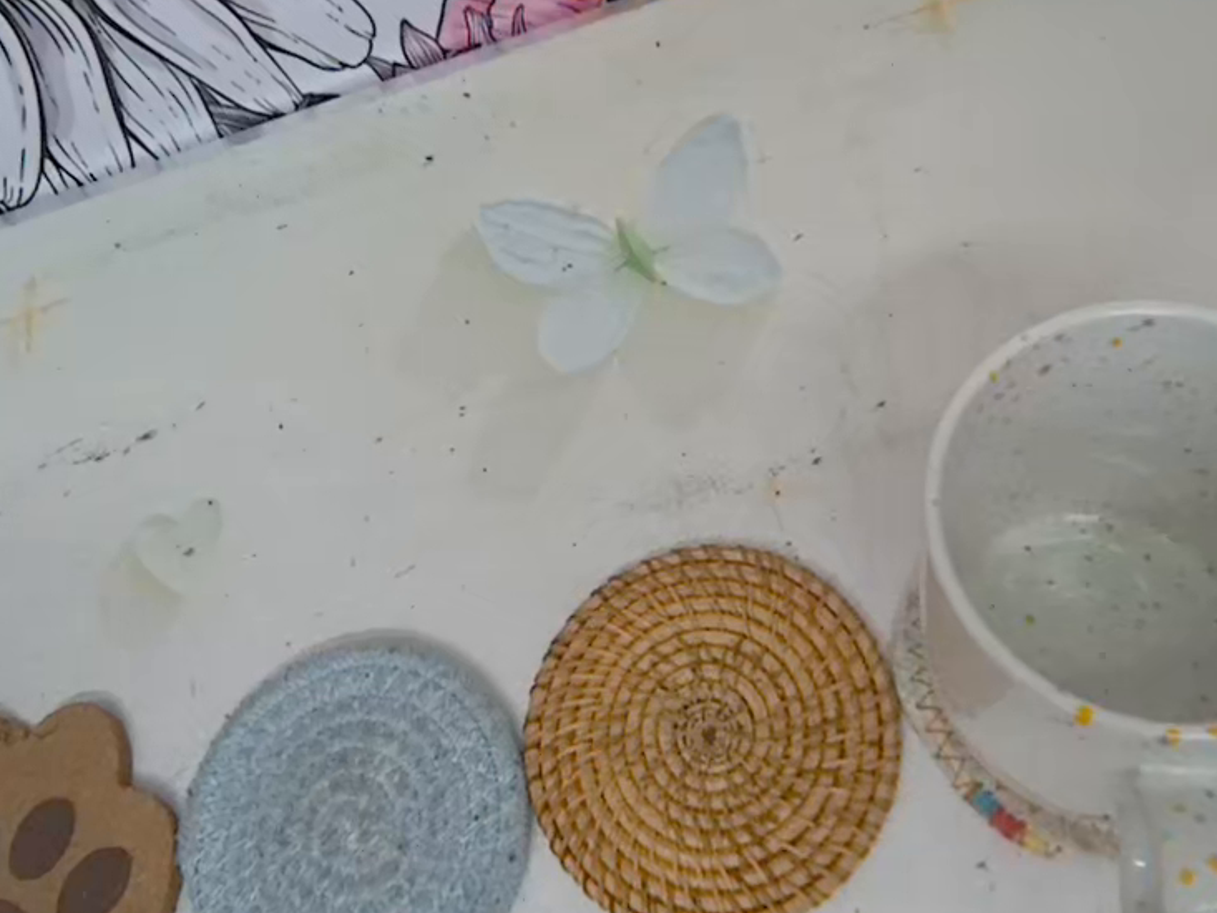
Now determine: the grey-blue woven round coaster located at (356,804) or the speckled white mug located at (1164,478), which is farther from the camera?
grey-blue woven round coaster

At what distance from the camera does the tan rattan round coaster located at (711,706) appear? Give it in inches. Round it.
13

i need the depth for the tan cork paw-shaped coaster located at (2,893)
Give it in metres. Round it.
0.34

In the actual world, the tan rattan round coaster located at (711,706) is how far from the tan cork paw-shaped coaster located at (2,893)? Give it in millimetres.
221

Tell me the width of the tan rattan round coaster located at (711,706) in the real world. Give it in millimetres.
104

